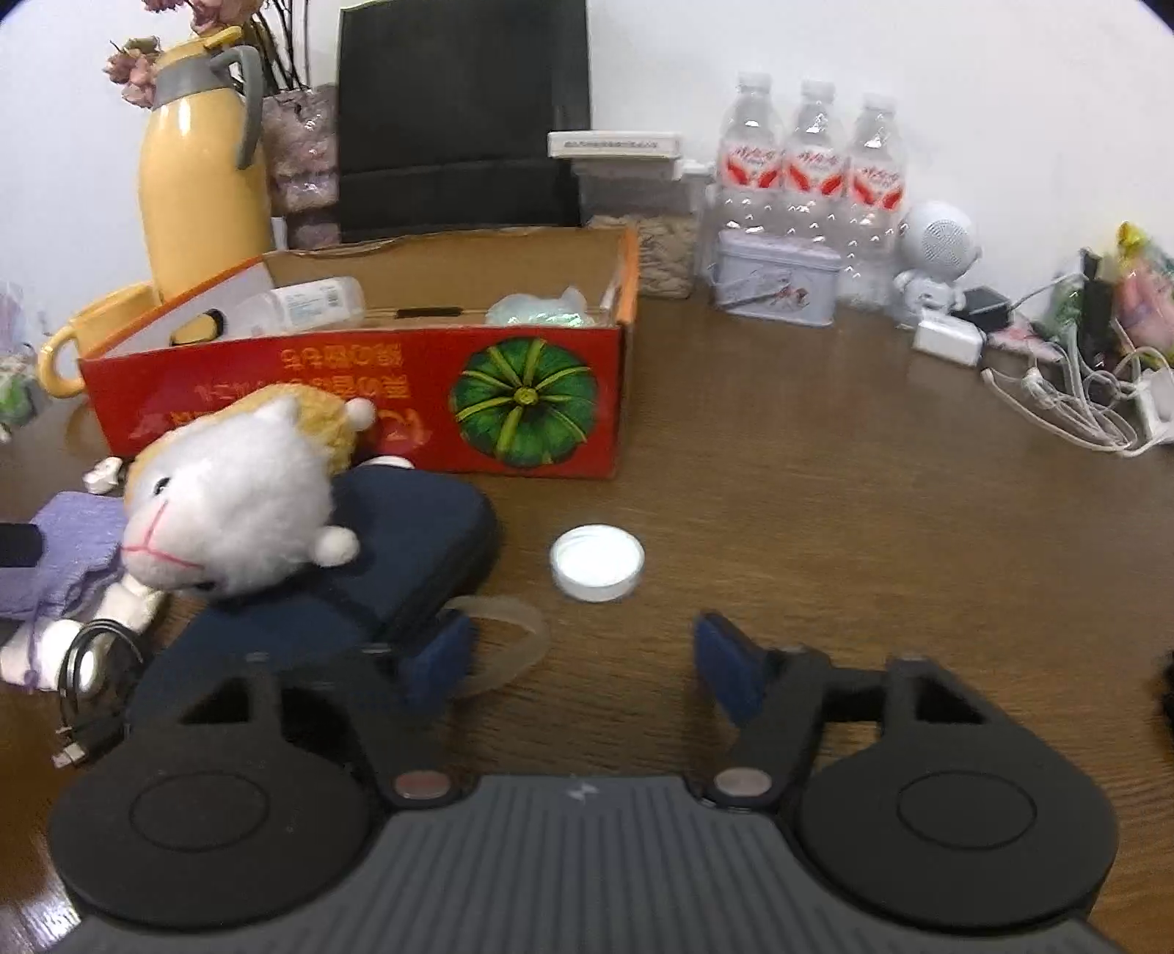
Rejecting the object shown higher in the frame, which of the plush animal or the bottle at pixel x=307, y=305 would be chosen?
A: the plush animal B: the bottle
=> A: the plush animal
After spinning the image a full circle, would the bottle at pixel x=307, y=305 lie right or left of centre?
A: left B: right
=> A: left
